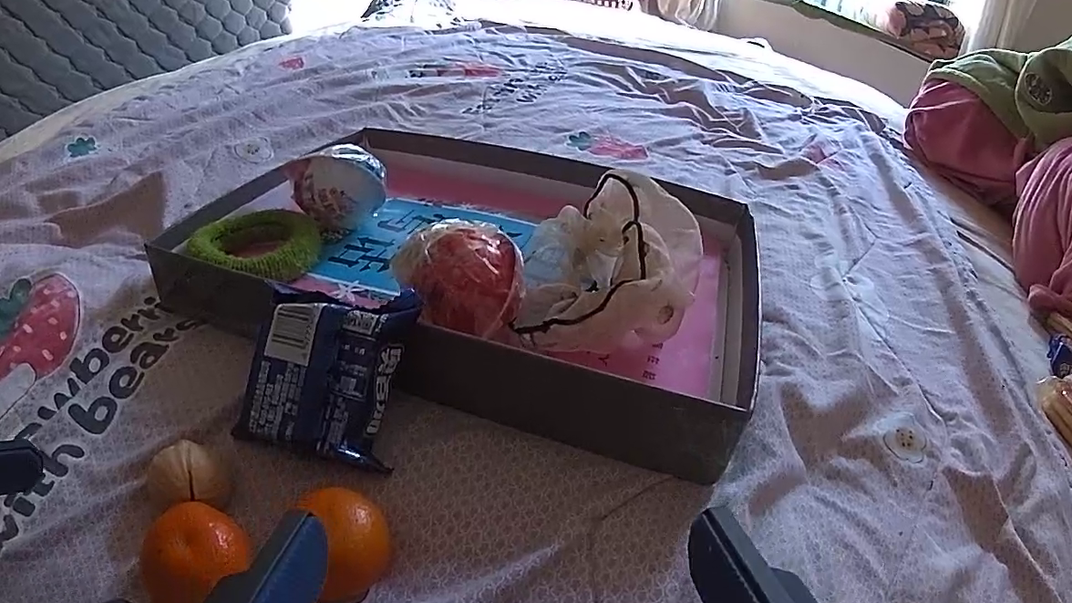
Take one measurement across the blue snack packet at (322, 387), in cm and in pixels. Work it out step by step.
True span ≈ 5.5 cm
Endpoints: (311, 455), (338, 302)
Span in the image = sqrt((338 - 311)^2 + (455 - 302)^2) = 155 px
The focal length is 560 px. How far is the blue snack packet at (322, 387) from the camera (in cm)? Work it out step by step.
Distance from the camera = focal length * true span / span in the image = 560 * 5.5 / 155 = 19.9 cm
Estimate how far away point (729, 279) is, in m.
0.312
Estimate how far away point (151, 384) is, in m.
0.216
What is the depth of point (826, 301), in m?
0.319
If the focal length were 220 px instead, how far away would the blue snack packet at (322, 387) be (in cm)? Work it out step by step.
Distance from the camera = focal length * true span / span in the image = 220 * 5.5 / 155 = 7.8 cm
